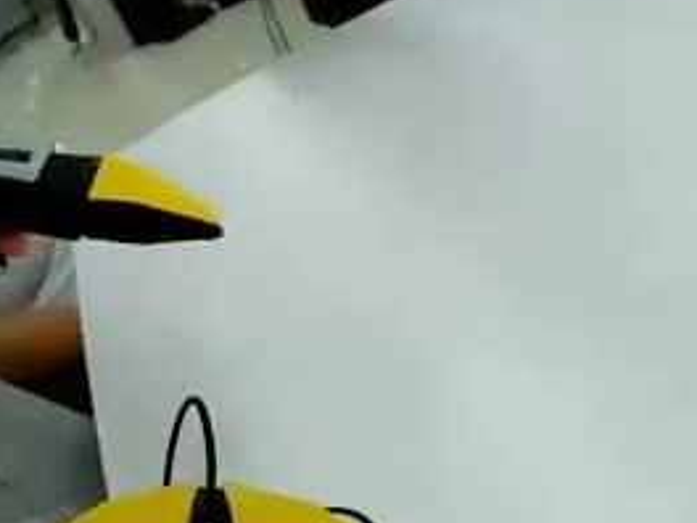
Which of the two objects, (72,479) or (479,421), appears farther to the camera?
(72,479)

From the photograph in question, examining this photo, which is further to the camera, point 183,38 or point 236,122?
point 183,38

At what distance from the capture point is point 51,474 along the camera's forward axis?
224 millimetres

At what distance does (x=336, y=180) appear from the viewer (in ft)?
1.08

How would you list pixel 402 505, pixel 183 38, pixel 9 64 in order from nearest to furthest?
1. pixel 402 505
2. pixel 183 38
3. pixel 9 64

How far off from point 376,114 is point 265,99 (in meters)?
0.12

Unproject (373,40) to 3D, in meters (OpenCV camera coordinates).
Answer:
(0.028, -0.190, 0.464)

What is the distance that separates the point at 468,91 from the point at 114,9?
3.56 meters

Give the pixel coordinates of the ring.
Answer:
(191, 442)

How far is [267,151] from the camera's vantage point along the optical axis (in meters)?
0.38

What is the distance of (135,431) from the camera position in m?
0.24

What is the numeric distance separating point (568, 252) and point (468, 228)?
53 mm

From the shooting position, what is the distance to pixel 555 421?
0.19 m

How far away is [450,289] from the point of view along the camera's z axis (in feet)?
0.81

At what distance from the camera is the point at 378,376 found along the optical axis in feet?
0.74

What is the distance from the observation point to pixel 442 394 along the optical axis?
0.21 metres

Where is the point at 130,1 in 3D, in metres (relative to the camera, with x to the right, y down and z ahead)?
(-1.354, -1.693, 3.132)

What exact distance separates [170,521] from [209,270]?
0.750ft
